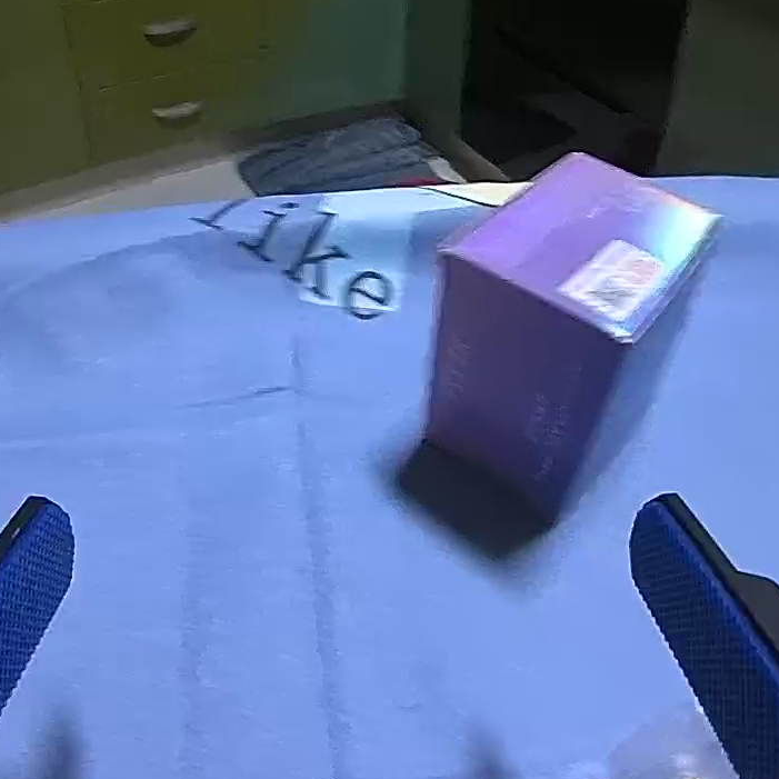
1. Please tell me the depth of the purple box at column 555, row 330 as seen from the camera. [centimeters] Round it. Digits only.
16
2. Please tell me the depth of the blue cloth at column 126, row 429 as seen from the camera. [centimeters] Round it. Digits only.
22
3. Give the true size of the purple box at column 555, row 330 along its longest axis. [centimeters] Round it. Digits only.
10
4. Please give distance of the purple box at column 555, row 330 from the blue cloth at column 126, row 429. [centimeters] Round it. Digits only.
14
